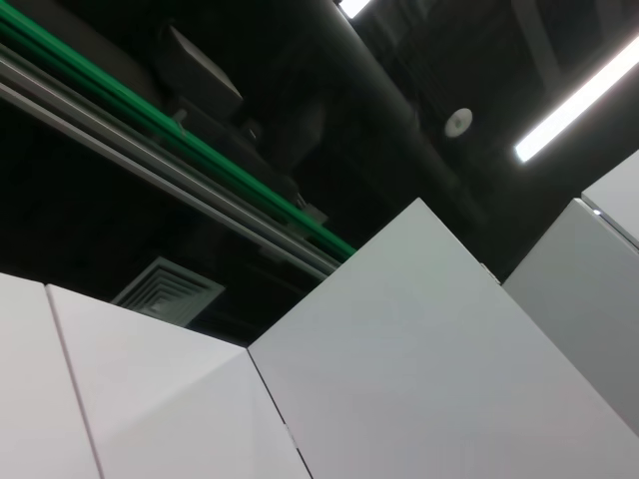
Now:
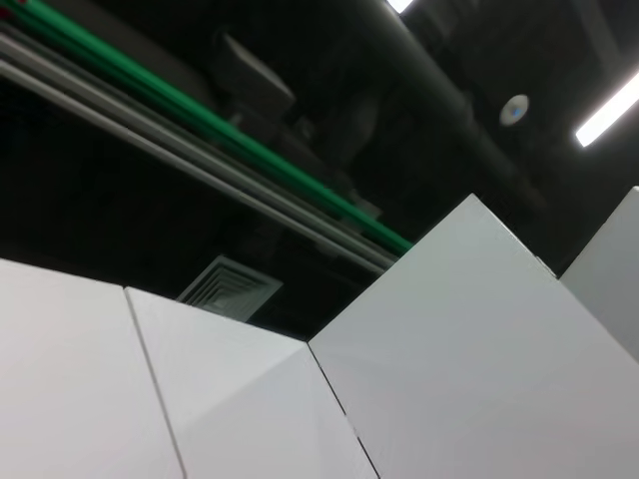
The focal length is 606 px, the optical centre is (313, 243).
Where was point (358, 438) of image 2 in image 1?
[297, 448]
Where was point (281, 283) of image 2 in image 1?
[223, 288]
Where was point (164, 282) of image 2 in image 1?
[98, 284]
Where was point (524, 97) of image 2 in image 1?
[468, 111]
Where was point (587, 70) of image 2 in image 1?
[528, 87]
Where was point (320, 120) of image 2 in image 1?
[268, 122]
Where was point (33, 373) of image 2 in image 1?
out of view
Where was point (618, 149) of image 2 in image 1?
[555, 165]
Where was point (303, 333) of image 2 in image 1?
[243, 339]
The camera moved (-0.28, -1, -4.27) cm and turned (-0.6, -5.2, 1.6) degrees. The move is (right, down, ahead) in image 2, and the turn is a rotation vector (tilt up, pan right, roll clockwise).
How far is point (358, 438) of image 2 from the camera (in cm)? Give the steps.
Same point in image 1: (297, 448)
Lens distortion: small
Corrected for the turn = (297, 448) rotated by (0.6, 5.2, -1.6) degrees = (358, 441)
Parallax in y = 441 - 438 = 3 px, too small to triangulate
Estimated depth ≈ 96.5 cm
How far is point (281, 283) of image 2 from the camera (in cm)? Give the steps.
Same point in image 1: (223, 288)
Lens distortion: small
Corrected for the turn = (223, 288) rotated by (0.6, 5.2, -1.6) degrees = (280, 283)
Parallax in x = 280 - 281 = -1 px, too small to triangulate
Estimated depth ≈ 338.6 cm
